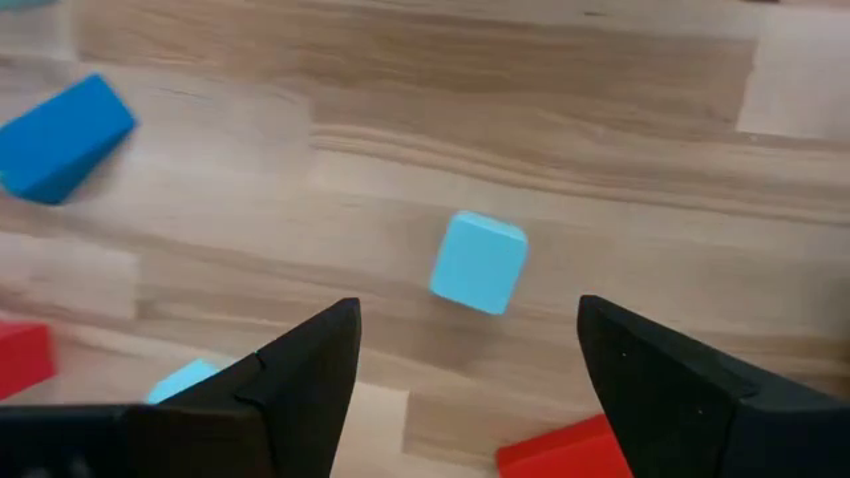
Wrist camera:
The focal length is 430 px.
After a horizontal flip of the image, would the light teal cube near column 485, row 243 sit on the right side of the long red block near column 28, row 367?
no
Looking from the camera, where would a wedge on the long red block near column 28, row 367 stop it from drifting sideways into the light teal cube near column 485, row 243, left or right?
right
